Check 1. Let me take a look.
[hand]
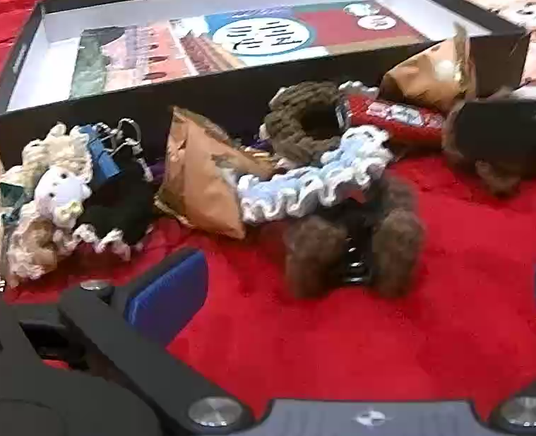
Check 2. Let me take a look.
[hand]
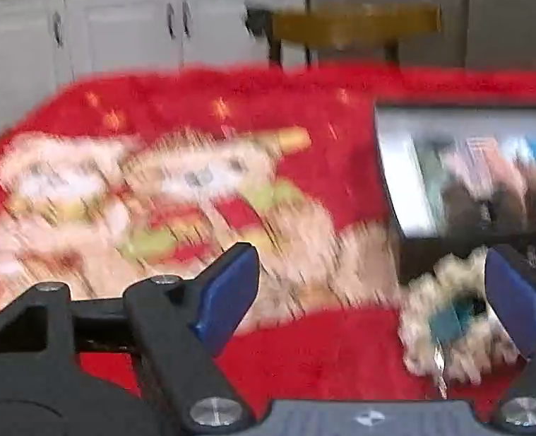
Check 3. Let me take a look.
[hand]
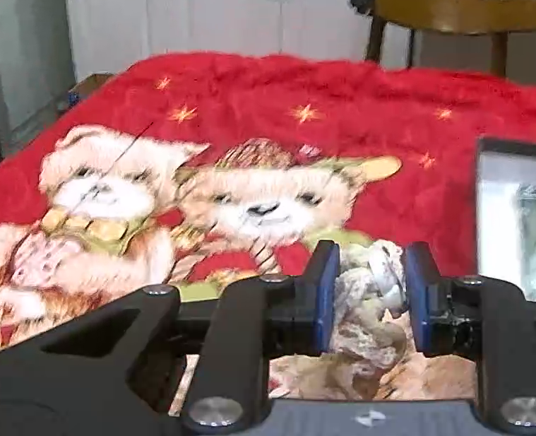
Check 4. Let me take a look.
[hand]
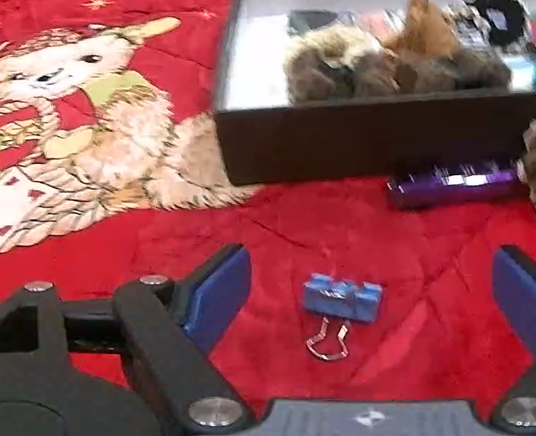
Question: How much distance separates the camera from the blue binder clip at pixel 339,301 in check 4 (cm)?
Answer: Approx. 18.4 cm.

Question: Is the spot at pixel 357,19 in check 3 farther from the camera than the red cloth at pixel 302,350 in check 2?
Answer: Yes.

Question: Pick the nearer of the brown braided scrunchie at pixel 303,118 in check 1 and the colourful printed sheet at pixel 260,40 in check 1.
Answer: The brown braided scrunchie.

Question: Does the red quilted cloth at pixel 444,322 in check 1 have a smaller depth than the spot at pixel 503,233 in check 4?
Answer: Yes.

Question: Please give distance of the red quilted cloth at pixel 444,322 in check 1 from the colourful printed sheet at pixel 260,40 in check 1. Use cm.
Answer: Approx. 27.1 cm.

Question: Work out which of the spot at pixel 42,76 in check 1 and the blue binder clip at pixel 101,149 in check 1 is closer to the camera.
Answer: The blue binder clip at pixel 101,149 in check 1.

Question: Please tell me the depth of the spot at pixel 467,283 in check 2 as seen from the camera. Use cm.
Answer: Approx. 25.0 cm.

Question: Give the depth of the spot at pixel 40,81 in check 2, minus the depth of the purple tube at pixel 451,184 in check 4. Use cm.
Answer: 168.1 cm.

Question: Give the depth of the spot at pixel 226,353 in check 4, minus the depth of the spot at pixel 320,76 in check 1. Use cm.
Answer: -8.6 cm.

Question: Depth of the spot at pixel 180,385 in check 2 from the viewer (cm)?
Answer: Approx. 7.3 cm.

